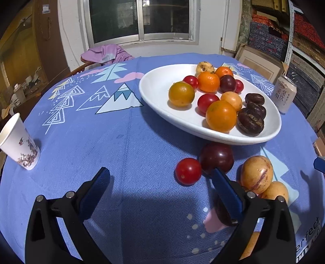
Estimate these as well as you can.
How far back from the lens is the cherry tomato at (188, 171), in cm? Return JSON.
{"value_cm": 10.9}
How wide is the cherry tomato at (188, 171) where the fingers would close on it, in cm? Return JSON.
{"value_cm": 2.7}
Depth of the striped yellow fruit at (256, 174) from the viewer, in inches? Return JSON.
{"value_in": 3.6}
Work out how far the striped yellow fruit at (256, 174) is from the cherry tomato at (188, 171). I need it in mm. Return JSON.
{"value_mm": 73}
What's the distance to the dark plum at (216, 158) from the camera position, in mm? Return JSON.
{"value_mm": 112}
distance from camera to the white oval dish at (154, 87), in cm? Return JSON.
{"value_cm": 21.1}
